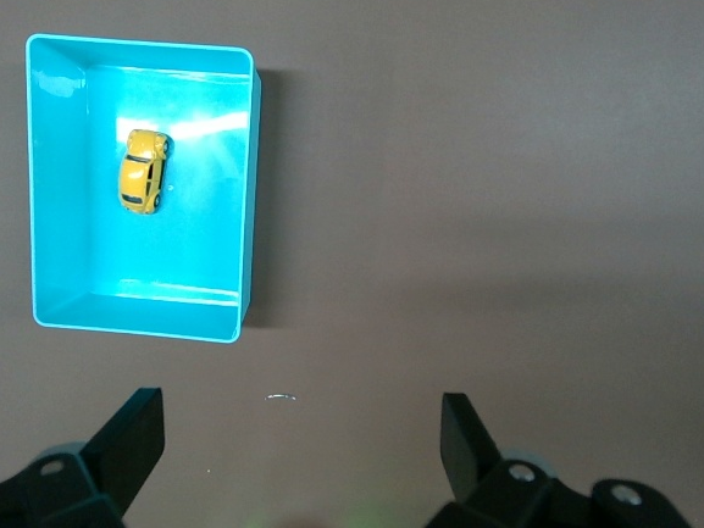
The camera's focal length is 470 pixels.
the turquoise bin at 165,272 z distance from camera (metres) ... 0.633
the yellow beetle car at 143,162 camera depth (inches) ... 22.7
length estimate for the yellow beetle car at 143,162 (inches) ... 4.0
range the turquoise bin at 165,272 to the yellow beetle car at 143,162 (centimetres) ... 14.9
